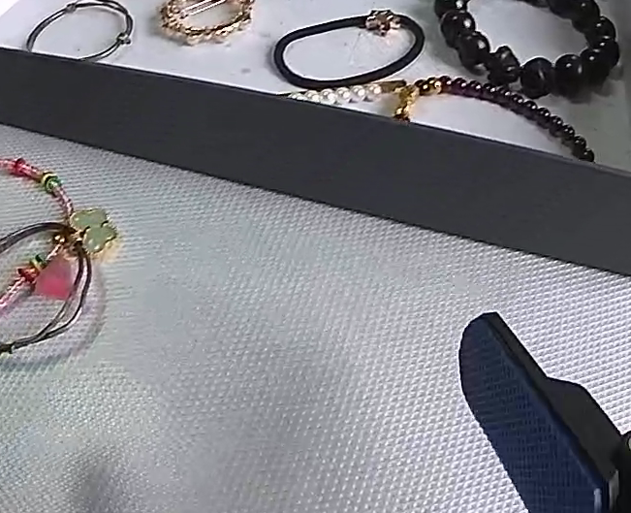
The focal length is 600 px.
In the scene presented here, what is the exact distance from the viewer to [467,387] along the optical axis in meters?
0.116

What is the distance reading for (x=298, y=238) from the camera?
0.178m

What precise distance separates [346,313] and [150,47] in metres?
0.139

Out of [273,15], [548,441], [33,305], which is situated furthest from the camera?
[273,15]

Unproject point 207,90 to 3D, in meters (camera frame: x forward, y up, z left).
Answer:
(0.155, 0.045, 0.029)

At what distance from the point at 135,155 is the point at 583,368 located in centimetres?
15.6

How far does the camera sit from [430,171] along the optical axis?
0.158 meters

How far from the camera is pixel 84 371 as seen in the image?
15.0 cm

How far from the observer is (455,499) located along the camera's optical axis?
0.135m

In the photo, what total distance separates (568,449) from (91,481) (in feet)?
0.359

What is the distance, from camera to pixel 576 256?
16.9 centimetres

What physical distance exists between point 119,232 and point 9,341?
48 millimetres

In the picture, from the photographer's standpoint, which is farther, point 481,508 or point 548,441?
point 481,508

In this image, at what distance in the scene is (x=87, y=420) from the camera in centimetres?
14.3

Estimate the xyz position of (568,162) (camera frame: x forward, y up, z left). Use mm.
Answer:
(141, 21, -65)

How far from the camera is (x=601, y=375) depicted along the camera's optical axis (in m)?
0.153

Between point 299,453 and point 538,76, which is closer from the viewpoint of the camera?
point 299,453
